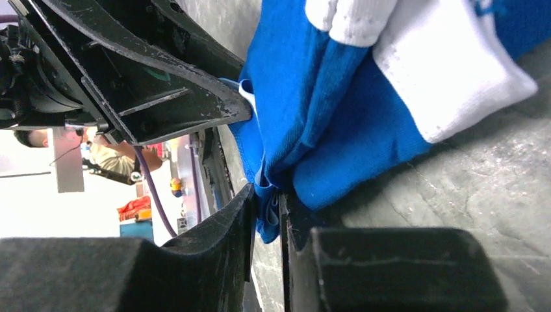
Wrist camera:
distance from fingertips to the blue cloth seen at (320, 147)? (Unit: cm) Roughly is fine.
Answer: 6 centimeters
